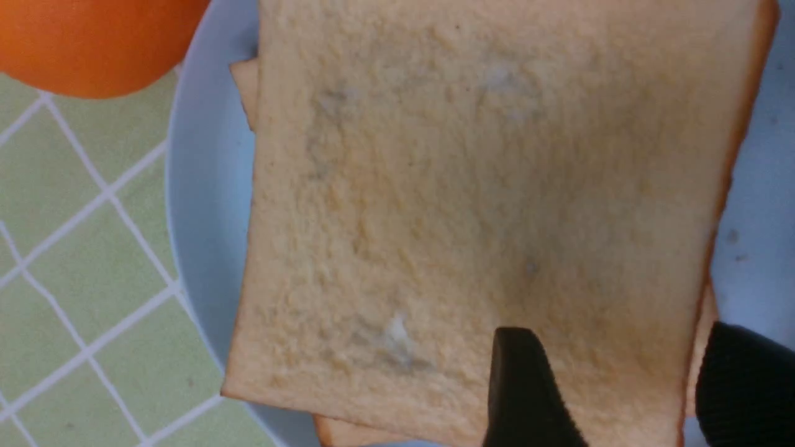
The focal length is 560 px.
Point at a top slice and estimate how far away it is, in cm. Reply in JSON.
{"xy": [435, 185], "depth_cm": 13.4}
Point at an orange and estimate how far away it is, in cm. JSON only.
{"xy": [93, 37], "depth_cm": 15.0}
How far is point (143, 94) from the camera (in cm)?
19.2
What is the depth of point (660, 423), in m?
0.13
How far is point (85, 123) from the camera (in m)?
0.20
